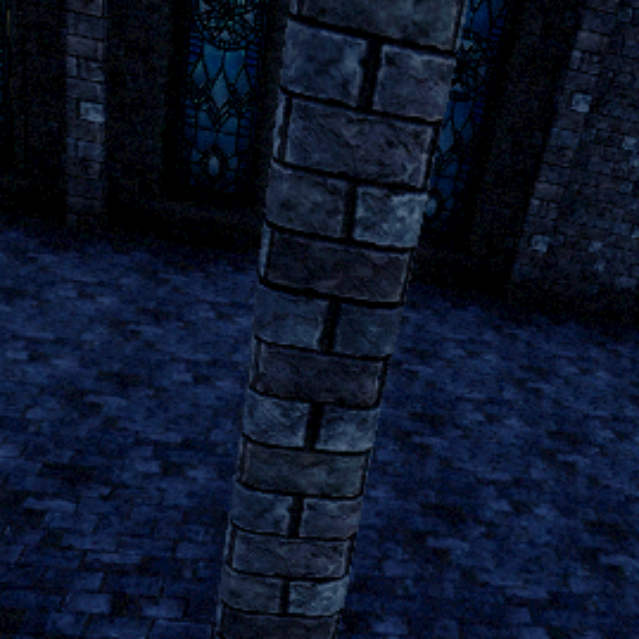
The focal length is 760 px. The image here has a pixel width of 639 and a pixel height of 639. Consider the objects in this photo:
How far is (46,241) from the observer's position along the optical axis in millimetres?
10392

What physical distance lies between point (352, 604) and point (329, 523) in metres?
2.63

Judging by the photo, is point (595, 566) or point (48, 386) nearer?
point (595, 566)

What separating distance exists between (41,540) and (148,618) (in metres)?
1.05

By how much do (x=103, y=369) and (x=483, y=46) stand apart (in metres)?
6.27

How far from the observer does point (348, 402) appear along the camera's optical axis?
2.73m

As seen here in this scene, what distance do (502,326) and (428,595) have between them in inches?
213

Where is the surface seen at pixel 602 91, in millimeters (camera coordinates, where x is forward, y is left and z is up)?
(9707, -3748, 2975)

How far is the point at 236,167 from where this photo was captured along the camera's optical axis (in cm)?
1084

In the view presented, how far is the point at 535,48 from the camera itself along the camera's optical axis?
9.74 metres

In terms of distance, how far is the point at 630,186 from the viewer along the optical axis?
33.4ft

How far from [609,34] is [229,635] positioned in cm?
885

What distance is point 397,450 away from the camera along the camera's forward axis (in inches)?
280

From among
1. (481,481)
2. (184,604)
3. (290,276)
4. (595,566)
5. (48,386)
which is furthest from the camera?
(48,386)

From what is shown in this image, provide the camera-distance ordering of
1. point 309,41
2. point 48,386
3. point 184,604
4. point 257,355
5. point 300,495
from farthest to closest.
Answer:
point 48,386 → point 184,604 → point 300,495 → point 257,355 → point 309,41

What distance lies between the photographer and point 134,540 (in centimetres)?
564

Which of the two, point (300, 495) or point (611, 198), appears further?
point (611, 198)

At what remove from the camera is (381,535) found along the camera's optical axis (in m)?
5.96

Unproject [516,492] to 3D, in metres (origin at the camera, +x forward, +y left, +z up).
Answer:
(6.70, -1.84, -1.61)

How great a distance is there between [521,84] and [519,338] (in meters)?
3.35

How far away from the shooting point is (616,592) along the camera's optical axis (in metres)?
5.63

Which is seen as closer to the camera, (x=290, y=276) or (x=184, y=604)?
(x=290, y=276)

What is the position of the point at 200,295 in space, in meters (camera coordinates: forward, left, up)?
(9.59, 1.34, 0.25)
